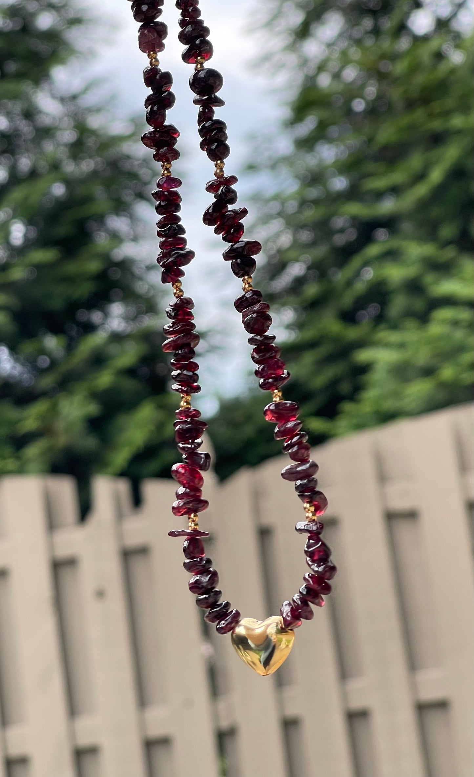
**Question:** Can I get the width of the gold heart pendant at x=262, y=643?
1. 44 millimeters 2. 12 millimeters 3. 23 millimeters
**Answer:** 2.

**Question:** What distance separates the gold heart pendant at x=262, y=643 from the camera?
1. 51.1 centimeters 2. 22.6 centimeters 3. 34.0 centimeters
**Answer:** 2.

